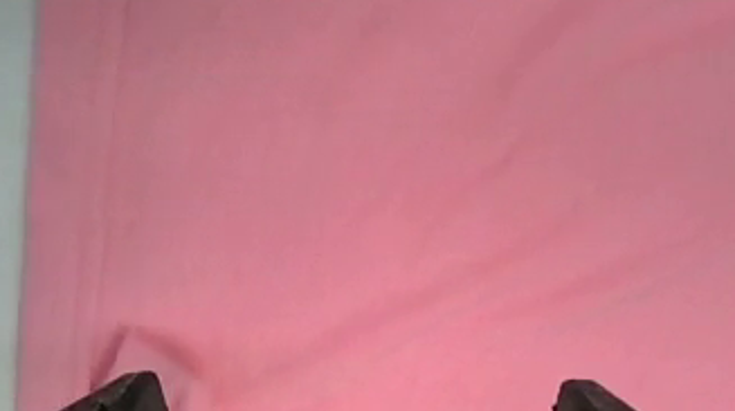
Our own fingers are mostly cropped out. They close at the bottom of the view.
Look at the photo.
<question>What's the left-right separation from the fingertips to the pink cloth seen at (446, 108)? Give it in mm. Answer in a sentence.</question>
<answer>Measured left/right from the fingertips, the pink cloth seen at (446, 108) sits 22 mm to the right.</answer>
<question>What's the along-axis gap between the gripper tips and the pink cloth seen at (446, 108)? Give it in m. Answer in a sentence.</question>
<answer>Only counting the approach direction, the pink cloth seen at (446, 108) is forward of the fingertip plane by 0.135 m.</answer>
